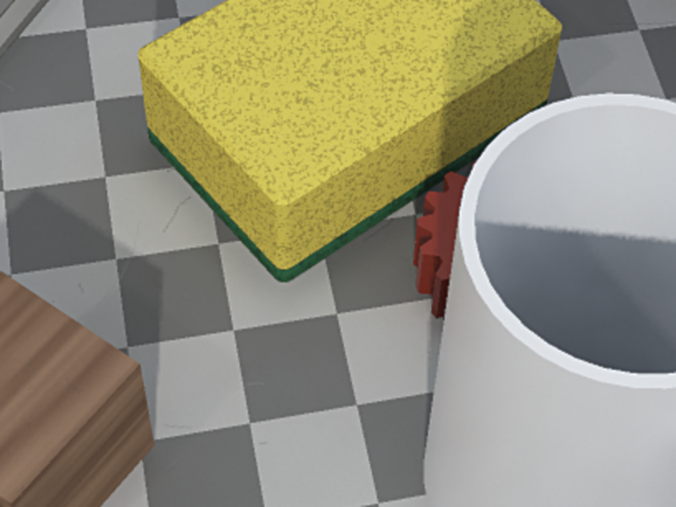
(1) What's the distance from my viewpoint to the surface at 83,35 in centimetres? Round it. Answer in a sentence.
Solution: The image puts the surface at 83,35 at a depth of 48 centimeters.
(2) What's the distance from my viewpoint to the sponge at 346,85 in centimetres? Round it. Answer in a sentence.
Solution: The image puts the sponge at 346,85 at a depth of 42 centimeters.
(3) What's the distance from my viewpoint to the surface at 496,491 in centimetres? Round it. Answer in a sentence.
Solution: The image puts the surface at 496,491 at a depth of 35 centimeters.
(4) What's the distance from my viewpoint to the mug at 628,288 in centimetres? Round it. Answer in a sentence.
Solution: The image puts the mug at 628,288 at a depth of 38 centimeters.
